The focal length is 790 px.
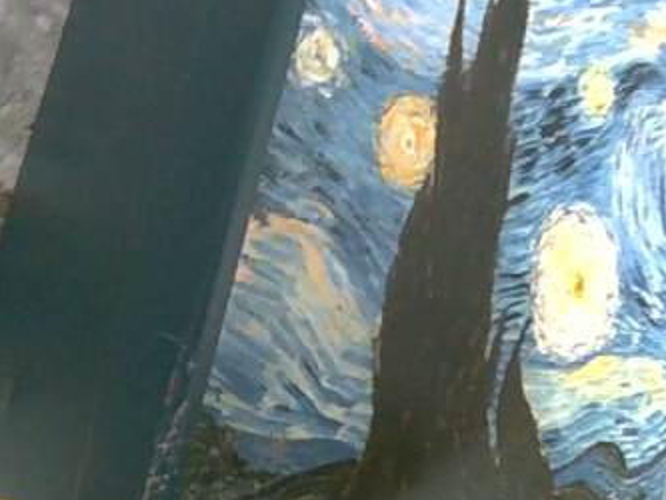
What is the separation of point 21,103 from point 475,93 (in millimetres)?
81

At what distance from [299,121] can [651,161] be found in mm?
73

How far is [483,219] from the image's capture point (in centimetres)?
10.1

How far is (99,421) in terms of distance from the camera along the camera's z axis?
0.09m

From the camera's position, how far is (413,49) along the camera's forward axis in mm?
91

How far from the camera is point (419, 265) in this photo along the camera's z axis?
0.306 ft

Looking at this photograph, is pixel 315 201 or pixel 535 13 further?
pixel 535 13

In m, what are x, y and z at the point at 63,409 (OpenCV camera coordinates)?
(-0.032, 0.019, 0.094)

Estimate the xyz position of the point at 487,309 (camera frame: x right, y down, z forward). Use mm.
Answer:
(20, 8, 102)

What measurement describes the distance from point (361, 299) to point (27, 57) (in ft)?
0.28

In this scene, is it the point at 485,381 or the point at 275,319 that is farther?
the point at 485,381

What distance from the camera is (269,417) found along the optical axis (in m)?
0.08

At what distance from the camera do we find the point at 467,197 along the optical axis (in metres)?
0.10

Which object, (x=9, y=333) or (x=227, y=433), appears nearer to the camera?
(x=227, y=433)

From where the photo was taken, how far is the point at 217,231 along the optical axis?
7.8 cm

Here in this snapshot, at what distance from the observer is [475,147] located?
99 mm

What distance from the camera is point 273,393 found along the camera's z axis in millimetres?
80

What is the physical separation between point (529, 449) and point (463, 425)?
0.02 m

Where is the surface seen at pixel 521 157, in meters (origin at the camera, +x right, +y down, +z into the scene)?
(0.025, -0.013, 0.105)

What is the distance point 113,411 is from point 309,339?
2.2 centimetres
